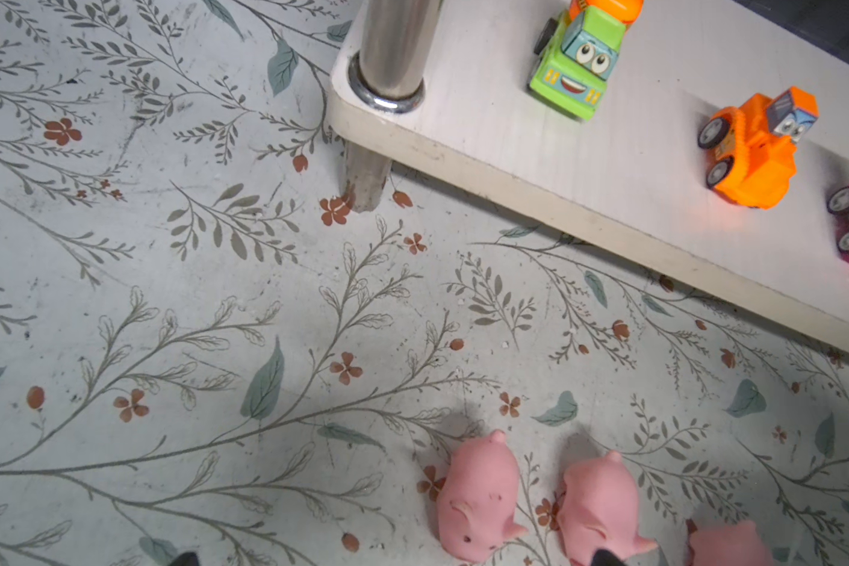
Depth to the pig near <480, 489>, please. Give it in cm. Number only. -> 16.1
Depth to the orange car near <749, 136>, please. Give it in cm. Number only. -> 17.8
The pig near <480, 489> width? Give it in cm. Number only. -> 3.3
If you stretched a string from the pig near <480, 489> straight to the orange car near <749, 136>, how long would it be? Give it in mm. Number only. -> 186
